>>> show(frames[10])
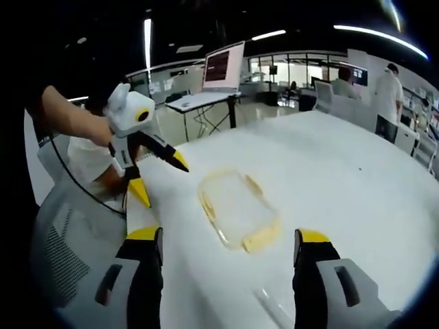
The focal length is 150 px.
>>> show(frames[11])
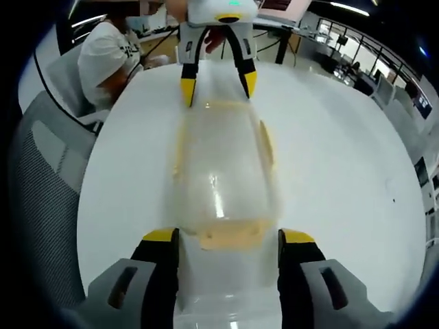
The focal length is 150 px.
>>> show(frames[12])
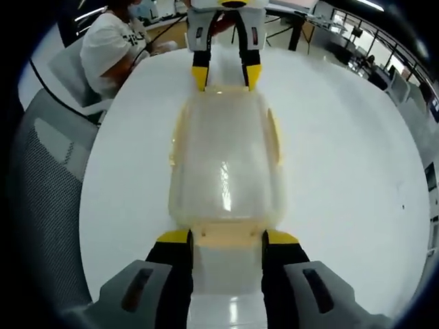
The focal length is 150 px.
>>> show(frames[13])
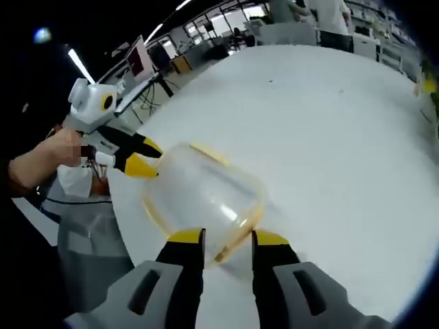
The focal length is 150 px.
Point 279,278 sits 4.8 cm from the camera.
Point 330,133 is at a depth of 20.8 cm.
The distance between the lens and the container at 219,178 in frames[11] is 16.0 cm.
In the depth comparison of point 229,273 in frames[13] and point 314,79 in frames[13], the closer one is point 229,273 in frames[13].
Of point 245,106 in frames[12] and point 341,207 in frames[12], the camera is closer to point 341,207 in frames[12].
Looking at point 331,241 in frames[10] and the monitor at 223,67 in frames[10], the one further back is the monitor at 223,67 in frames[10].
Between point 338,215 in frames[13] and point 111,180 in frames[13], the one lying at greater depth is point 111,180 in frames[13].
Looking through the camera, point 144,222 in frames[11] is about 13.0 cm away.
